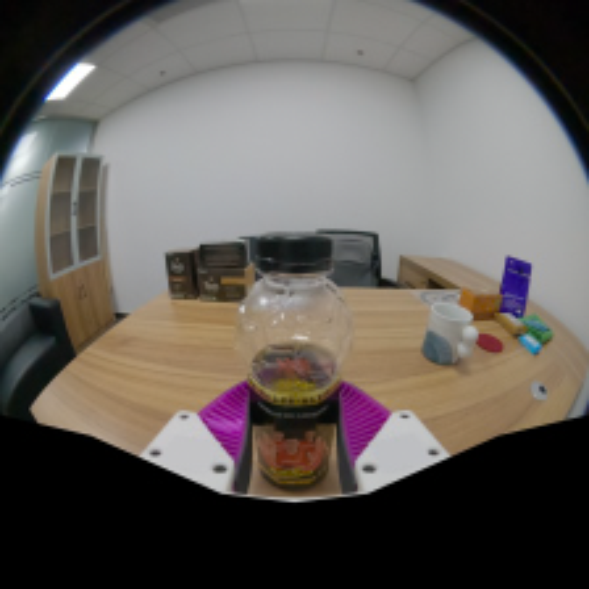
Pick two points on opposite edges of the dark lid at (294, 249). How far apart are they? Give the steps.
Physical size ~ 1.6 cm
Edges: (293, 271), (296, 234)
Size in the image = sqrt((296 - 293)**2 + (271 - 234)**2) = 37 px
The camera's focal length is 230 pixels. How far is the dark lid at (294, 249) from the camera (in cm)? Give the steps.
Depth = focal length * physical size / size in the image = 230 * 1.6 / 37 = 9.9 cm
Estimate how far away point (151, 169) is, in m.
1.560
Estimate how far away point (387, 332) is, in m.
0.473
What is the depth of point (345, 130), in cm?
149.3
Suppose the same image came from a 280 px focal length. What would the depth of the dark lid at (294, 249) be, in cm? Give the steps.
Depth = focal length * physical size / size in the image = 280 * 1.6 / 37 = 12.1 cm
